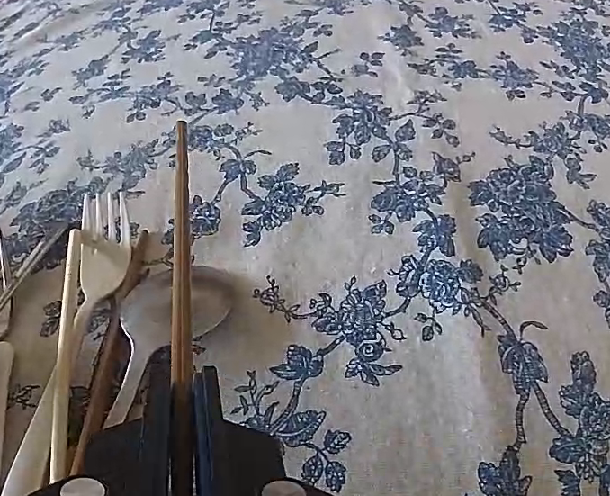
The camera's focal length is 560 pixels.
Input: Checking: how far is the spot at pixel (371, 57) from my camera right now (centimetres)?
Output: 35.1 centimetres, roughly.
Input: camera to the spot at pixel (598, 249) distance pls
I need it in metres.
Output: 0.222 metres, roughly.
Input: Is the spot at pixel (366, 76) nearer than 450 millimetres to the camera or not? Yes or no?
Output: yes
